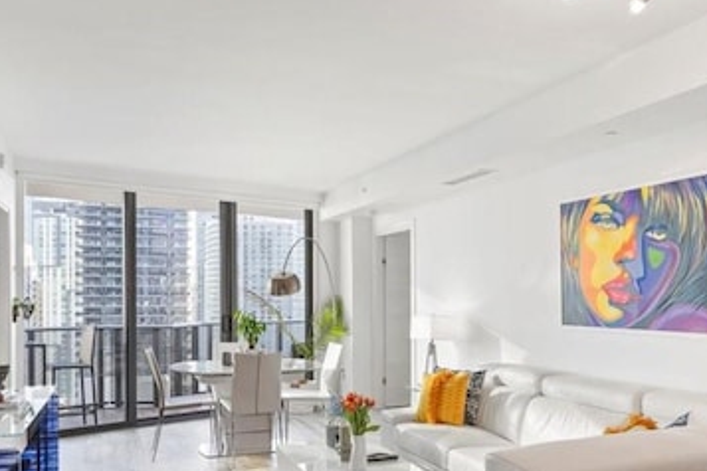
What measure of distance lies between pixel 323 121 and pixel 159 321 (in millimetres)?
3322

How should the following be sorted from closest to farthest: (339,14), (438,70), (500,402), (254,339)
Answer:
(339,14) < (438,70) < (500,402) < (254,339)

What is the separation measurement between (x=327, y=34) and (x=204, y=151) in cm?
282

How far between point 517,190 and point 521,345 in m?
1.31

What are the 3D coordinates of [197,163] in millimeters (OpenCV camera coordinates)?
(-1580, -708, 6437)

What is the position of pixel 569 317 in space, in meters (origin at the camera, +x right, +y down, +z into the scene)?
(1.62, 0.63, 4.82)

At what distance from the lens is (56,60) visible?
12.2 feet

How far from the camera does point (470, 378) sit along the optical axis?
16.4ft

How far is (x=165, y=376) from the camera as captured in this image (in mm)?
6079

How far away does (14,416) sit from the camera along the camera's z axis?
132 inches

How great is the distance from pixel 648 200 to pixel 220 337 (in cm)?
477

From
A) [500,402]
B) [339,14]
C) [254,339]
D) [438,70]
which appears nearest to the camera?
[339,14]

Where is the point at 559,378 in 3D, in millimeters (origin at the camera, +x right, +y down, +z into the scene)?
(1448, 1022, 4470)

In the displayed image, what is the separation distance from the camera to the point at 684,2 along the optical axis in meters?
3.16

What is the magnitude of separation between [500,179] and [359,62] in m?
2.32

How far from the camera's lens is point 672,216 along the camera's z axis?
13.5 feet

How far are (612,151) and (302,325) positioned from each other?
456cm

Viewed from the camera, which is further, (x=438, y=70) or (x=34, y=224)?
(x=34, y=224)

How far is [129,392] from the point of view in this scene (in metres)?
6.60

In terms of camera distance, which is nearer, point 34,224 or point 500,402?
point 500,402

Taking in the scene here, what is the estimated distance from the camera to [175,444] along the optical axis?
5829 mm

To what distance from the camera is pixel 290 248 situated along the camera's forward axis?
798cm

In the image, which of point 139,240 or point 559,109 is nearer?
point 559,109
